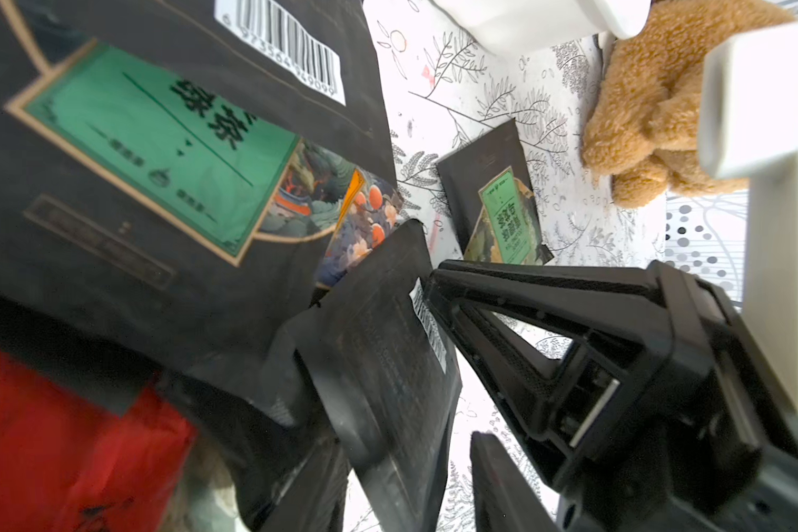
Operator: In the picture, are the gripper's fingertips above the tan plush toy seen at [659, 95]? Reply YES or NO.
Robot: NO
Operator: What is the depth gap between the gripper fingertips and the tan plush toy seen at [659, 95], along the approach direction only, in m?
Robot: 0.217 meters
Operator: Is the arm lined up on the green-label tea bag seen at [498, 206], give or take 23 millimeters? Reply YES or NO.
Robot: NO
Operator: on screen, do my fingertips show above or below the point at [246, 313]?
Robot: below
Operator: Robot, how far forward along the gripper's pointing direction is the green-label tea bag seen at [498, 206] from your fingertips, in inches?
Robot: 4.8 inches
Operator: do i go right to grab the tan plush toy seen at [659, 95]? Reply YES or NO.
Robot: YES
